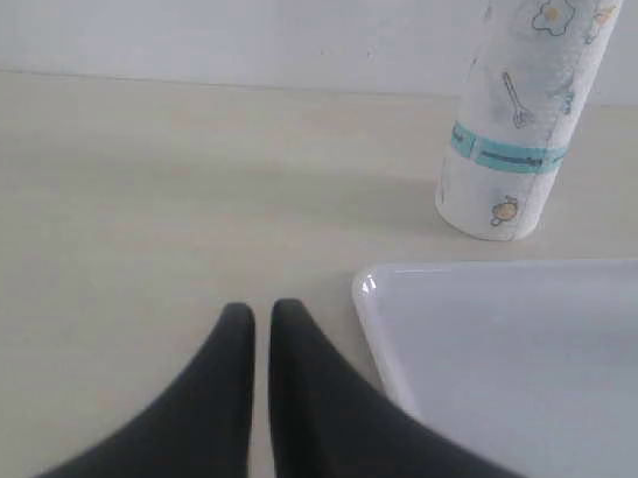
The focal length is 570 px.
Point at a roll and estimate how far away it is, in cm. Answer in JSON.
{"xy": [521, 103], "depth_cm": 39.0}
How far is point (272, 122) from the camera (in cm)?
58.6
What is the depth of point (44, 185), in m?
0.462
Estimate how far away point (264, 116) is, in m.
0.601
